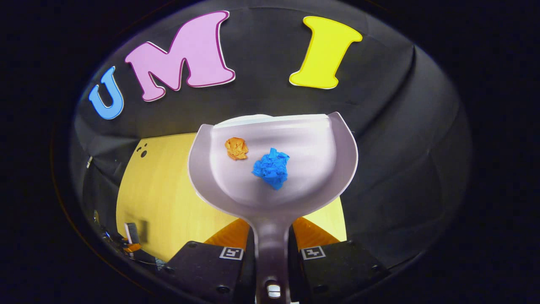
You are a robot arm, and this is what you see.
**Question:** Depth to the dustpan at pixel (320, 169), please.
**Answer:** 14.5 cm.

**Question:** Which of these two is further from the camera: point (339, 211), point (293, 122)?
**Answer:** Point (339, 211).

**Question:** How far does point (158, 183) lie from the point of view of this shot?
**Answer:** 31.1 cm.

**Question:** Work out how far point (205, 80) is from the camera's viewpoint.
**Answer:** 28.4 cm.

